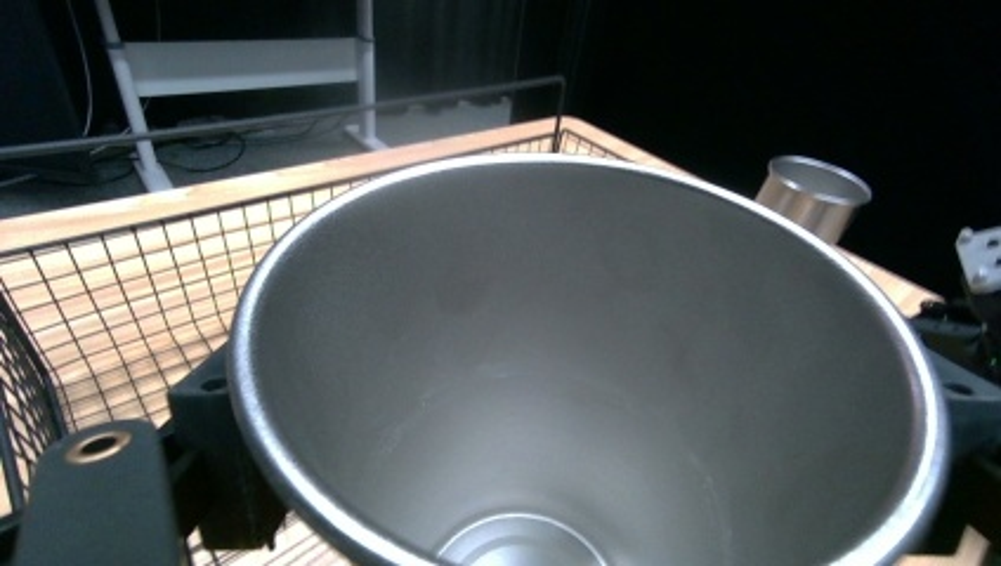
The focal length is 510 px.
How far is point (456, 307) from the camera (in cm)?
10.3
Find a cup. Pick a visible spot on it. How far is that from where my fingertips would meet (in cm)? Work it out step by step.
Where the fingertips would meet: at (547, 312), depth ≈ 11.2 cm
Cup: at (818, 199), depth ≈ 37.7 cm
Forward = object depth - fingertip depth = 37.7 - 11.2 = 26.5 cm
Right of the fingertips ≈ 22.7 cm
Down from the fingertips ≈ -6.8 cm
Straight-line distance = √(forward² + right² + down²) = √(26.5² + 22.7² + (-6.8)²) = 35.5 cm
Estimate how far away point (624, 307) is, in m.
0.10
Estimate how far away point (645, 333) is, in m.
0.10
